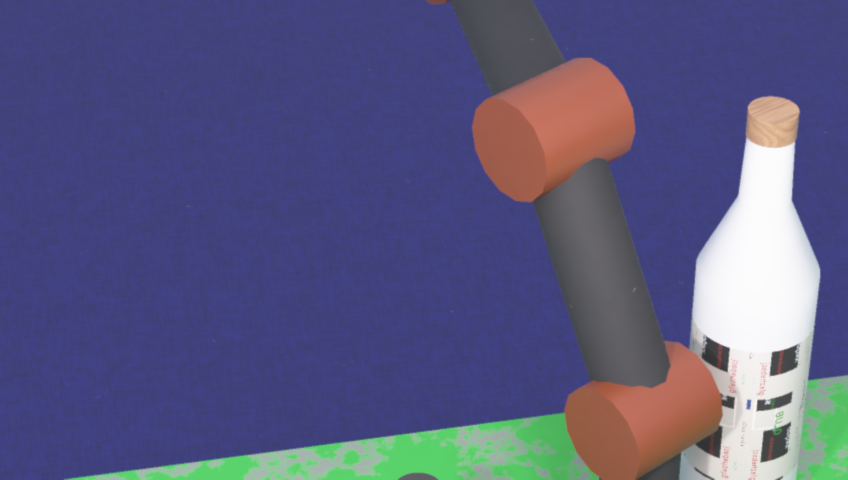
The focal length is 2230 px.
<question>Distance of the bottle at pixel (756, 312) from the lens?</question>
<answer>Close to 4.4 ft.</answer>
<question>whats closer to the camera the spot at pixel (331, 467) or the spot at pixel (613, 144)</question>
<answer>The spot at pixel (613, 144) is nearer.</answer>
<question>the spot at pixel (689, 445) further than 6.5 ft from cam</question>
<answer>nope</answer>
